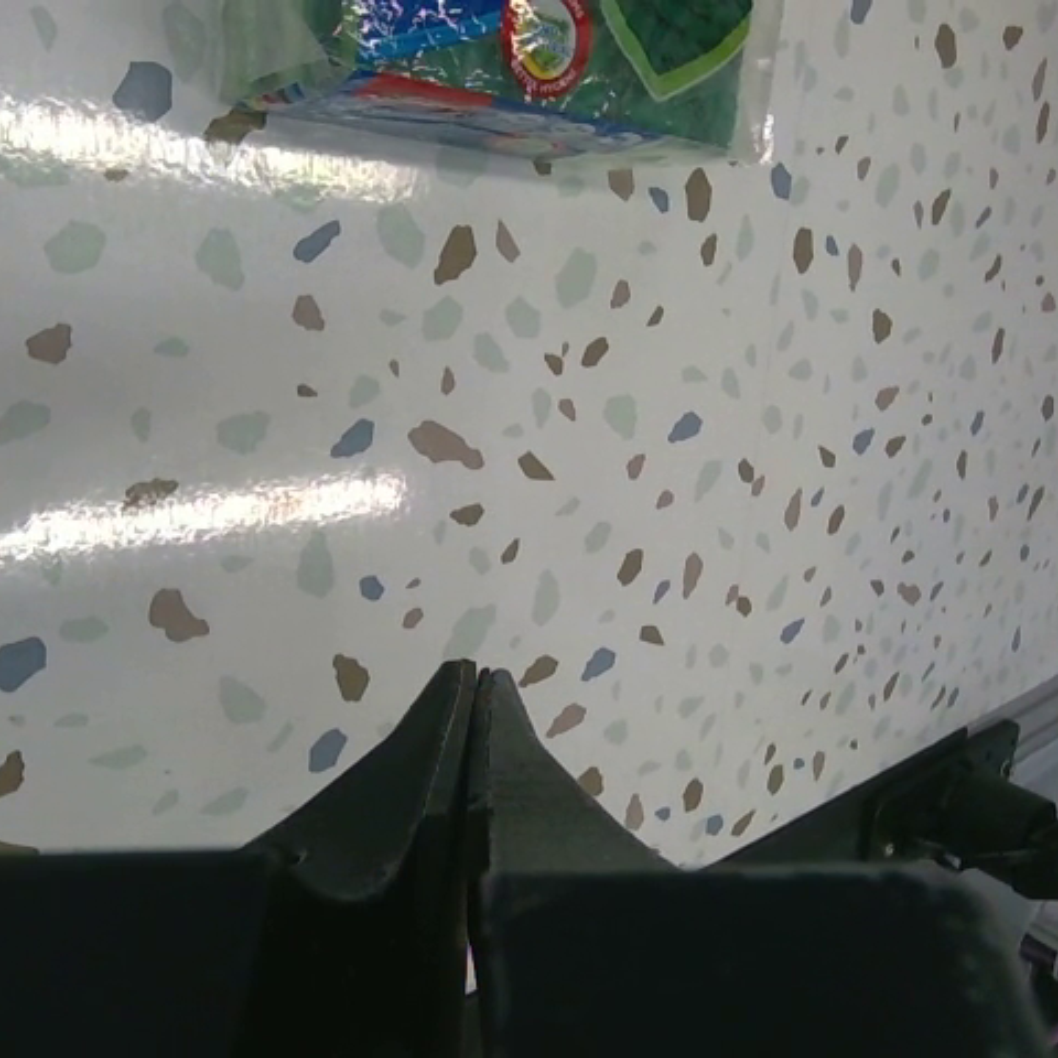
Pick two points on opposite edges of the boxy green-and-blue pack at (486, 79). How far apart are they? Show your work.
Real span ≈ 13.8 cm
Endpoints: (223, 79), (748, 79)
Apparent span = 748 − 223 = 525 px
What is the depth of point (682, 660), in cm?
38.7
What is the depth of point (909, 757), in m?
0.57
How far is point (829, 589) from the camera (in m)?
0.45
